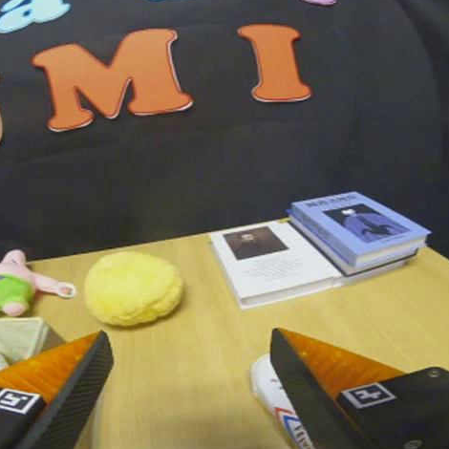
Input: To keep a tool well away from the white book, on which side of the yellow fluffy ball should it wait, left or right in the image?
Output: left
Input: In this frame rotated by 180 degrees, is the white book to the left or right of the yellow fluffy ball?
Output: left
